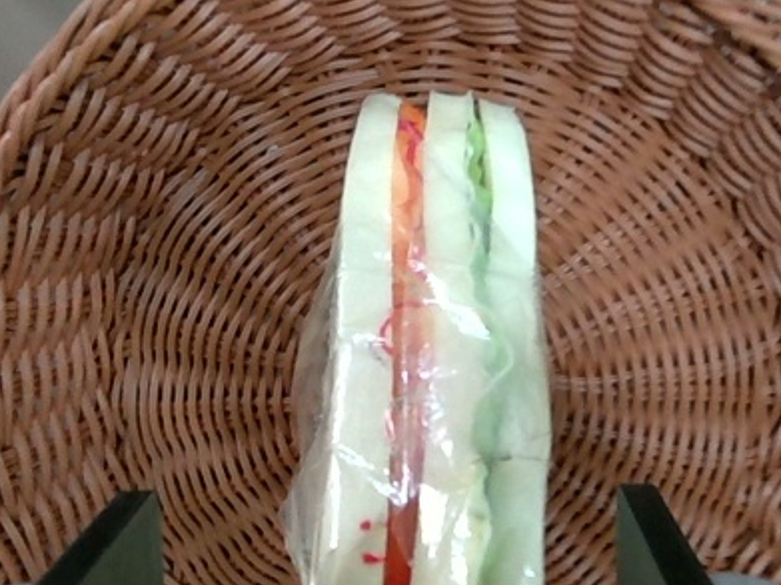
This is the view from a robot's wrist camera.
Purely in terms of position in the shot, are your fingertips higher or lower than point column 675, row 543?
Higher
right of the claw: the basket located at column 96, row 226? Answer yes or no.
No
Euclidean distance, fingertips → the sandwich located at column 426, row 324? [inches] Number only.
1.3
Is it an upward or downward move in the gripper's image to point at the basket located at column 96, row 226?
up
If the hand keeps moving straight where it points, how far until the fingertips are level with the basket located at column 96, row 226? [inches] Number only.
3.7
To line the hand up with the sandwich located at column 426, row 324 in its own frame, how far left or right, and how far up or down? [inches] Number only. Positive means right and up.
0.3, 1.0
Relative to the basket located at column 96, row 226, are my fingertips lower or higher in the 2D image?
Lower
